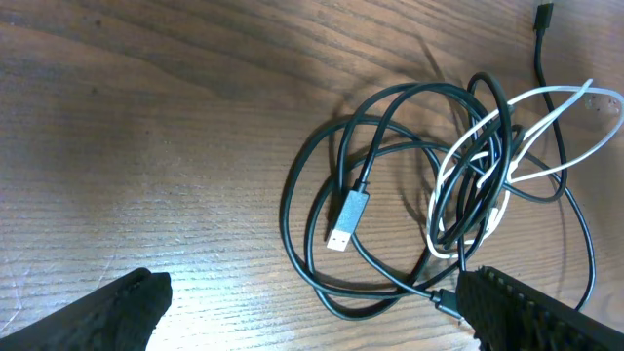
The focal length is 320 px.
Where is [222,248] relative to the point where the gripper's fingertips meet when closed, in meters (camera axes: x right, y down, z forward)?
(-0.048, 0.005, 0.072)

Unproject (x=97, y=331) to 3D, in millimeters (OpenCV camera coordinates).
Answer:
(-48, 34, 69)

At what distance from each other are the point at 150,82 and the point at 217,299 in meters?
0.114

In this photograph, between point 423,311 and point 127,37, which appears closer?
point 127,37

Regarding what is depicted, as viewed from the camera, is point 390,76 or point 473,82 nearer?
point 390,76

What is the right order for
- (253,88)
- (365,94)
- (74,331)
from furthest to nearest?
1. (365,94)
2. (253,88)
3. (74,331)

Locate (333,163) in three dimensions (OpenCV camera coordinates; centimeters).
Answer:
(1.2, -0.8, 19.7)

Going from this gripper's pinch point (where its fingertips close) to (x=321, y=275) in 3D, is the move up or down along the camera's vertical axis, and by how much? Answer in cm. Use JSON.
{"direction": "down", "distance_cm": 2.8}

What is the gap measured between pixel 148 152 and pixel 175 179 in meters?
0.018

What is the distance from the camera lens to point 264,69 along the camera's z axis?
175 mm

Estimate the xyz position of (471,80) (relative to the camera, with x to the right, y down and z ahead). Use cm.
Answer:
(12.0, -7.3, 24.2)

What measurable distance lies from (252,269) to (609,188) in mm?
434

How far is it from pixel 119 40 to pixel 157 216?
0.273 ft

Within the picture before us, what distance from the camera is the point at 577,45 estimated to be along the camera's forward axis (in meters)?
0.330

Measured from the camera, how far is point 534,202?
0.300 m

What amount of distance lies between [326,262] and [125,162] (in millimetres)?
123

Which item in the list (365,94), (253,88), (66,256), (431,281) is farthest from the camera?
(431,281)

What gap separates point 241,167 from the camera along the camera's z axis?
0.560 feet

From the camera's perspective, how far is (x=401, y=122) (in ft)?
0.727

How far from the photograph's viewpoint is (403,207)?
22.4 cm

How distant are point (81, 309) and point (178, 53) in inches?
4.97

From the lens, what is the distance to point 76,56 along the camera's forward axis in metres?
0.136

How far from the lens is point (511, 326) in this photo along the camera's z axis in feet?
0.246

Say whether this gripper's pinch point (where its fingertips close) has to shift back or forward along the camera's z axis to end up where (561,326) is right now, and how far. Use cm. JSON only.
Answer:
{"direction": "back", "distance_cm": 3.1}

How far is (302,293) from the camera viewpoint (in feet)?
0.623

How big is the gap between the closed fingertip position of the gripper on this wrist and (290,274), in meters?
0.094

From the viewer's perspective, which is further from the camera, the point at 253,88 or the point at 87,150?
the point at 253,88
